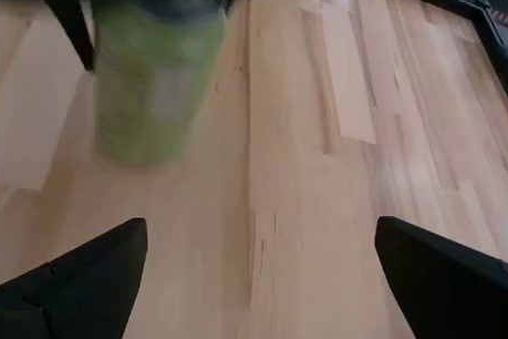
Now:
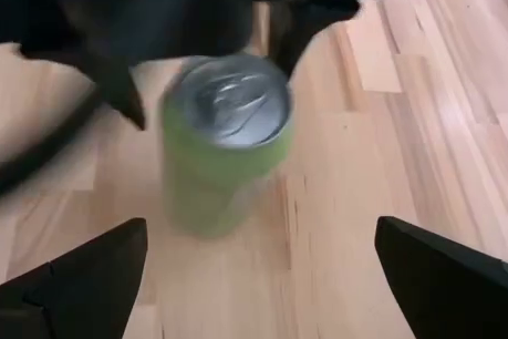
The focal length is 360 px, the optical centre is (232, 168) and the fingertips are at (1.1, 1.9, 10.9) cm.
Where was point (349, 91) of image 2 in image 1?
[327, 134]
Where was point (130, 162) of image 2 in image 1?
[81, 160]
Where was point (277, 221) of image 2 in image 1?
[241, 257]
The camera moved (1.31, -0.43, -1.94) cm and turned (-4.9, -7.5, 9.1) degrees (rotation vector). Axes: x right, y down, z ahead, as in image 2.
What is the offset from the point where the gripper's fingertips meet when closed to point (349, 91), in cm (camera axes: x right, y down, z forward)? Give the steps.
Same point in image 1: (327, 134)
Lens distortion: small
Without the rotation = (327, 134) rotated by (4.9, 7.5, -9.1) degrees = (371, 81)
Disparity in x = 371 - 349 = 22 px
Pixels from centre = 371 - 232 = 139 px
Depth = (focal length × move right - pixels from centre × move ahead) / disparity = (360 × 1.31 - 139 × (-1.94)) / 22 = (471.6 - (-269.66)) / 22 = 741.26 / 22 = 33.7 cm
Right of the camera = (x - centre x) × depth / focal length = (349 - 232) × 33.7 / 360 = 11.0 cm
Down from the camera = (y - centre y) × depth / focal length = (91 - 168) × 33.7 / 360 = -7.2 cm
Offset = (right, down, depth) - fingertips = (11.0, -7.2, 33.7) - (1.1, 1.9, 10.9) = (9.9, -9.1, 22.8) cm
Between the fingers? no
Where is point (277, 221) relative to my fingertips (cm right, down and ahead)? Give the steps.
Same point in image 1: (241, 257)
Lens distortion: small
Without the rotation = (241, 257) rotated by (4.9, 7.5, -9.1) degrees = (299, 220)
Disparity in x = 299 - 277 = 22 px
Pixels from centre = 299 - 232 = 67 px
Depth = (focal length × move right - pixels from centre × move ahead) / disparity = (360 × 1.31 - 67 × (-1.94)) / 22 = (471.6 - (-129.98)) / 22 = 601.58 / 22 = 27.3 cm
Right of the camera = (x - centre x) × depth / focal length = (277 - 232) × 27.3 / 360 = 3.4 cm
Down from the camera = (y - centre y) × depth / focal length = (221 - 168) × 27.3 / 360 = 4.0 cm
Offset = (right, down, depth) - fingertips = (3.4, 4.0, 27.3) - (1.1, 1.9, 10.9) = (2.3, 2.1, 16.4) cm
Between the fingers? no
